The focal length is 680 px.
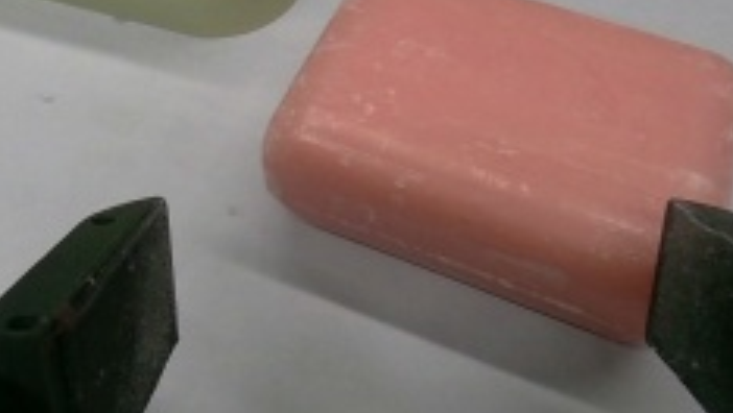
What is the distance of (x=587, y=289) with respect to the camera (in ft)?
0.379

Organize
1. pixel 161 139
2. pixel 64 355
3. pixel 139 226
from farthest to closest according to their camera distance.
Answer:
pixel 161 139 > pixel 139 226 > pixel 64 355

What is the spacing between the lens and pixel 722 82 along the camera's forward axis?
0.414 feet

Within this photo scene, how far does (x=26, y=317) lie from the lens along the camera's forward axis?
0.064m

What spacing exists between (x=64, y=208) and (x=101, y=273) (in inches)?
2.96

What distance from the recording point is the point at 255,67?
0.522 feet

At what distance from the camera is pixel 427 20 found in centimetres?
13.2

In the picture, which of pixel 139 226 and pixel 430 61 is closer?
pixel 139 226

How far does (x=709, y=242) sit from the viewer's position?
0.275ft

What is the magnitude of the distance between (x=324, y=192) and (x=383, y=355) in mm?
32

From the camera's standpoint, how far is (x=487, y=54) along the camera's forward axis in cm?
12.8

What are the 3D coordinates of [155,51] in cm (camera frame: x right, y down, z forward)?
(-5.0, -3.7, 16.1)

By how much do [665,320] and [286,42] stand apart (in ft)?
0.351

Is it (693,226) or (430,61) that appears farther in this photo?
(430,61)

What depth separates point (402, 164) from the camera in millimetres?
117

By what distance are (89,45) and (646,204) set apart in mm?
129

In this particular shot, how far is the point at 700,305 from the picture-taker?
0.281 ft

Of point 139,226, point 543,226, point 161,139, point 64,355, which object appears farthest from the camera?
point 161,139

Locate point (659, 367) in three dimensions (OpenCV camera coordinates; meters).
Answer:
(0.054, 0.030, 0.125)

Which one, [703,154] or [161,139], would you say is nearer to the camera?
[703,154]

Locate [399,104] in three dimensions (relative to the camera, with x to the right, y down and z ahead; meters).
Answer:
(0.006, -0.018, 0.122)

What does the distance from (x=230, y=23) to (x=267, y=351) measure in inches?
3.11
